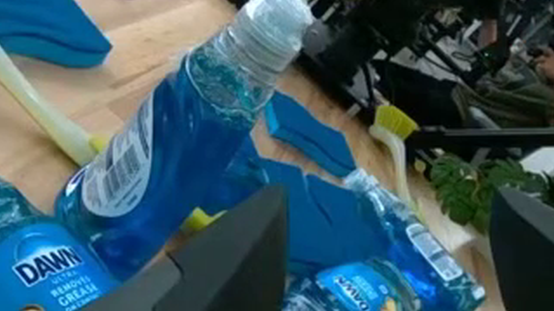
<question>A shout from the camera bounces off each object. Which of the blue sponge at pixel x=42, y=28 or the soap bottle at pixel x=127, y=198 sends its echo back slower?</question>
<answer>the blue sponge</answer>
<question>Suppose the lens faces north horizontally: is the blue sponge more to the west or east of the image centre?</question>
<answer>west</answer>
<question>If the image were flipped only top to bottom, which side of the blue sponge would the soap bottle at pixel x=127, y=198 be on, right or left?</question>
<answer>right</answer>
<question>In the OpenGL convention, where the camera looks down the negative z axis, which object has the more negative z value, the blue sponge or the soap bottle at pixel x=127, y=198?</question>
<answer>the blue sponge</answer>
